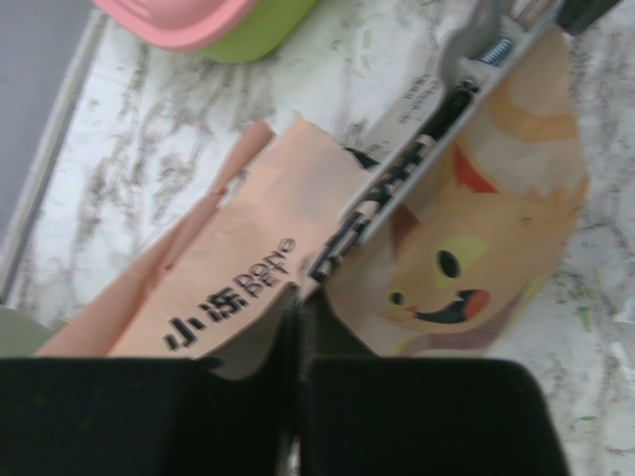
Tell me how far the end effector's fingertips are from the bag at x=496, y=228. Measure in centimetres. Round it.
8cm from the fingertips.

